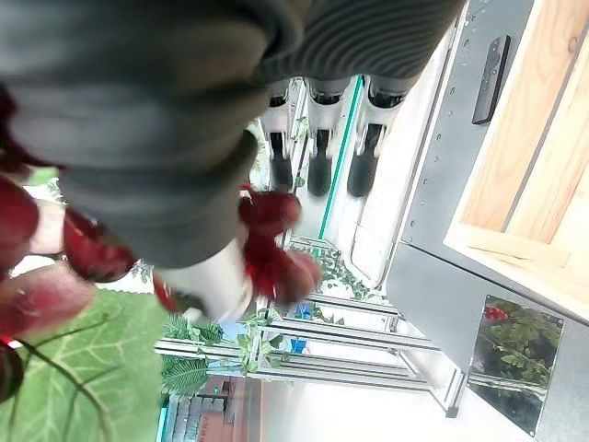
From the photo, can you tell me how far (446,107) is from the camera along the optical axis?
65.6cm

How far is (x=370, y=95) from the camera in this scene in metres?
0.127

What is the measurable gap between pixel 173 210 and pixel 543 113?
40.2cm

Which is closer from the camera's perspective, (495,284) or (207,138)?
(207,138)

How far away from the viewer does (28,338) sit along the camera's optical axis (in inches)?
5.57

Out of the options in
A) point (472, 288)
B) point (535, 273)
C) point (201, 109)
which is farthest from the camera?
point (472, 288)

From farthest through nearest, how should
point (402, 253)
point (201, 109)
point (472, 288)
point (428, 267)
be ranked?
point (402, 253), point (428, 267), point (472, 288), point (201, 109)

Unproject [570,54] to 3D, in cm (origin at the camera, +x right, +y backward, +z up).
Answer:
(29.5, -28.8, 18.4)

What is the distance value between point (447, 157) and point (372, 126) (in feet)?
1.933

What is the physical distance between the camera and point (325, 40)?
69 millimetres

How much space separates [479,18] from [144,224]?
810mm

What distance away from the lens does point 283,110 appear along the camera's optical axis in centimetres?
14.8

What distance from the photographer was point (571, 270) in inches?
12.60

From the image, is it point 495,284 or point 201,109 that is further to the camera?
point 495,284

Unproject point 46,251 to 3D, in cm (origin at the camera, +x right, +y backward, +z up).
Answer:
(-11.8, -14.6, -0.8)

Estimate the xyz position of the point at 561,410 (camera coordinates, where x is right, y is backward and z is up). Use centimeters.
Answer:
(32.0, -32.3, -19.9)

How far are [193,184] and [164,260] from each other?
0.113ft

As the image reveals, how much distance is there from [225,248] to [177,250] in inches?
0.68

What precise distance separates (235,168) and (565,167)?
0.412m

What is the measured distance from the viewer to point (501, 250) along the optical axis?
0.324 m

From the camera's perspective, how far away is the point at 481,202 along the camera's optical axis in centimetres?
32.9

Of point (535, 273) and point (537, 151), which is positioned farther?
point (537, 151)

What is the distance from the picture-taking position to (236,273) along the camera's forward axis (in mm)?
118
